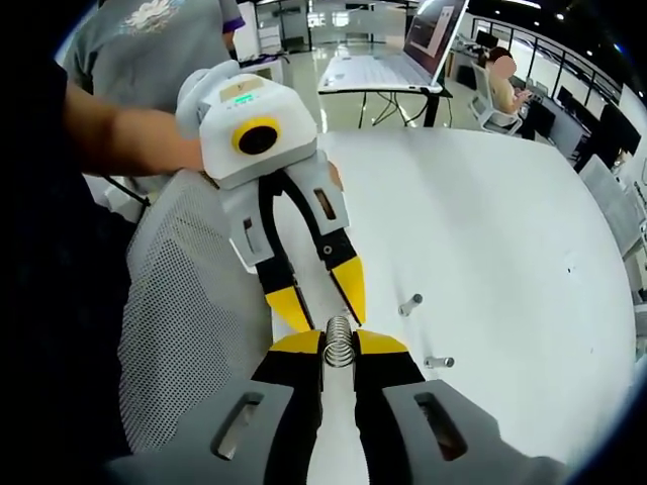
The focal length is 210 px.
Operator: in the picture how much farther away the spot at pixel x=367, y=230 is than the spot at pixel x=289, y=174
Report lengths in centimetres. Digits only.
Robot: 17.9
Operator: Say how far the spot at pixel x=289, y=174 is from the spring @ x=339, y=343. Report lengths in centimetres. Digits only.
Robot: 11.5
Operator: Check if the spot at pixel x=191, y=167 is closer to camera than the spring @ x=339, y=343.
Robot: Nope
Operator: How far away from the viewer does the spot at pixel x=392, y=297 sit, in centimetres? Digits only.
Robot: 26.4
Operator: ok so the spot at pixel x=490, y=181 and the spot at pixel x=172, y=310, which one is further away from the camera in this shot
Robot: spot at pixel x=490, y=181
Operator: Find the distance between the spot at pixel x=419, y=237 and the camera. Report lengths in centimetres. Digits only.
Robot: 31.1
Operator: How long would a straight line from the spot at pixel x=367, y=230 to the spot at pixel x=490, y=181 be, in centimetres? Digits only.
Robot: 33.3
